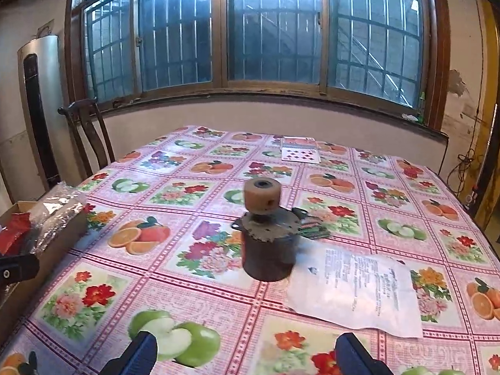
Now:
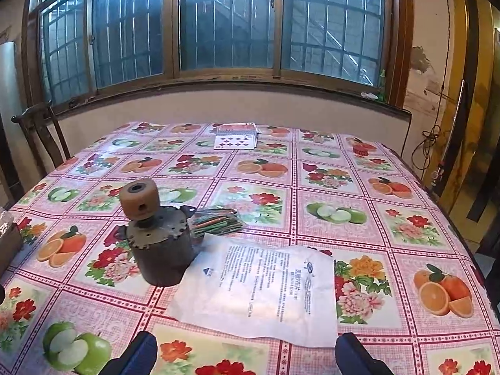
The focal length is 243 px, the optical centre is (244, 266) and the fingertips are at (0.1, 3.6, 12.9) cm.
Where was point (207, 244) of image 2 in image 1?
[302, 247]
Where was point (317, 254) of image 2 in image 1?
[396, 263]
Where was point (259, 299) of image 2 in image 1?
[361, 296]
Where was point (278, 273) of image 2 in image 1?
[372, 276]
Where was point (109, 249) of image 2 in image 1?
[200, 242]
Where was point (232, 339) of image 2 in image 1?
[339, 330]
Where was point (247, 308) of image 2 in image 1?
[351, 303]
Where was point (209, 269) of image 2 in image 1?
[313, 269]
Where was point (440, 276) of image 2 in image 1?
[485, 289]
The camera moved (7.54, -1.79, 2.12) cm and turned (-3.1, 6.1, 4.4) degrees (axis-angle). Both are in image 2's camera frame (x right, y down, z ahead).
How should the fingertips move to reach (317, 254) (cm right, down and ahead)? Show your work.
In image 1: (396, 263)
Lens distortion: too large to triangulate
Estimated depth ≈ 24.1 cm
Right of the camera ≈ 7.5 cm
Down from the camera ≈ -1.3 cm
Offset = (right, down, depth) − fingertips = (7.5, -1.3, 24.1) − (0.1, 3.6, 12.9) = (7.4, -4.9, 11.2) cm
Between the fingers? no
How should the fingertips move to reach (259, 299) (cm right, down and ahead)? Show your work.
In image 1: (361, 296)
Lens distortion: too large to triangulate
Estimated depth ≈ 19.8 cm
Right of the camera = (x − centre x) × depth ÷ focal length = (259 − 244) × 19.8 ÷ 243 = 1.2 cm
Down from the camera = (y − centre y) × depth ÷ focal length = (299 − 266) × 19.8 ÷ 243 = 2.7 cm
Offset = (right, down, depth) − fingertips = (1.2, 2.7, 19.8) − (0.1, 3.6, 12.9) = (1.1, -0.9, 6.9) cm
Between the fingers? no
